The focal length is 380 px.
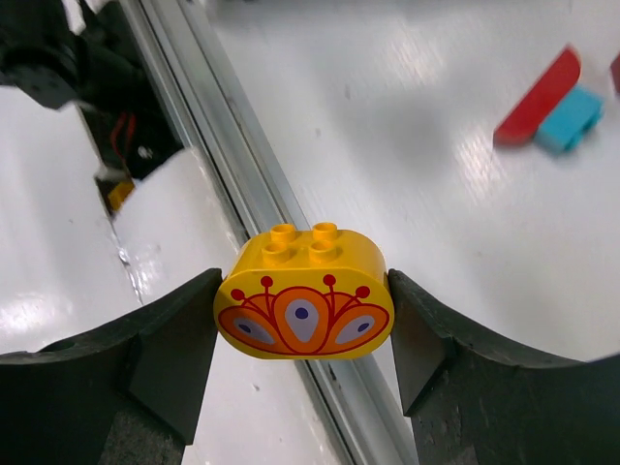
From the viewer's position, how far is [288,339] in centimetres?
13.3

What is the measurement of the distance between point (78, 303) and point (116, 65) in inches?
10.98

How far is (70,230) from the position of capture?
457mm

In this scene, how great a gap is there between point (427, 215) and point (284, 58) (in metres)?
0.188

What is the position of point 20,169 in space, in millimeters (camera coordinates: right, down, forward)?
(-393, -80, 496)

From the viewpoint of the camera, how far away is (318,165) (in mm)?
326

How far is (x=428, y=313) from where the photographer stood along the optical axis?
3.85 inches

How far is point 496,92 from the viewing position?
269mm

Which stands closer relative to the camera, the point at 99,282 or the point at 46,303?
the point at 99,282

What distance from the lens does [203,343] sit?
12.3 cm

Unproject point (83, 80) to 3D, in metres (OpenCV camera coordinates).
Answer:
(-0.210, -0.133, 0.337)

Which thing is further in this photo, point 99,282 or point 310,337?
point 99,282

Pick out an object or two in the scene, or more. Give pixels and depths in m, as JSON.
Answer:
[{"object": "metal rail", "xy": [232, 184], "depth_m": 0.373}, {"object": "rounded orange-yellow printed brick", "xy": [305, 305], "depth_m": 0.126}]

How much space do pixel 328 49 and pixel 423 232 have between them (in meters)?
0.173

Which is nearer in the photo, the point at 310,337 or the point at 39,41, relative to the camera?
the point at 310,337

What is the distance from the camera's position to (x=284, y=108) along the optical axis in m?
0.339

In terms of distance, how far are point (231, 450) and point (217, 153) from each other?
0.288m

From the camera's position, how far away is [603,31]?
0.799ft
